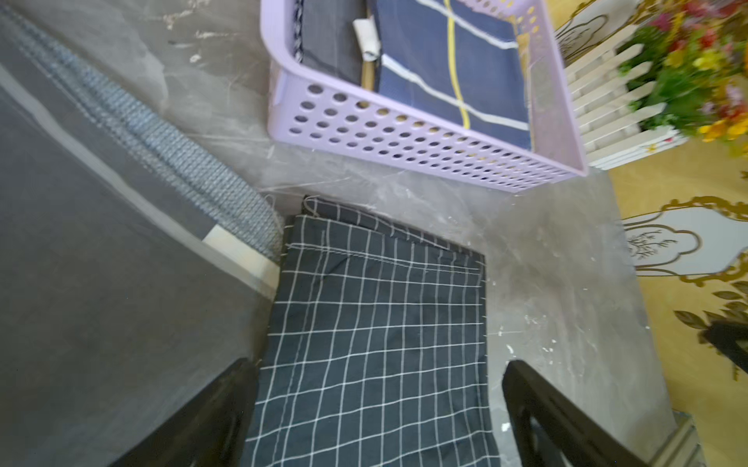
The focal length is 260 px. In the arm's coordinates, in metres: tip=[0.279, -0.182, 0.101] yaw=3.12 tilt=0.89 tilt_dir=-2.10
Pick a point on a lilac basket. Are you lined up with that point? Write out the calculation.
Lilac basket: at (328, 115)
Spot straight below the gripper: (312, 348)
Error right in the picture ≈ -0.006 m (measured parallel to the ground, though from here the point appears right of the landing spot)
Error up in the picture ≈ 0.134 m
Picture right, in the arm's axes = (cos(yaw), sin(yaw)) = (cos(3.12), sin(3.12)) = (-1.000, 0.022)
Picture up, in the arm's axes = (-sin(yaw), cos(yaw)) = (-0.022, -1.000)
Move = error right × picture right + error up × picture up = -0.006 × (-1.000, 0.022) + 0.134 × (-0.022, -1.000) = (0.003, -0.134) m
New position = tip + move = (0.279, -0.182) + (0.003, -0.134) = (0.282, -0.316) m
Length of the move = √(0.003² + (-0.134)²) = 0.134 m
Lined up (within 0.02 m)? 0.134 ≥ 0.02, so no
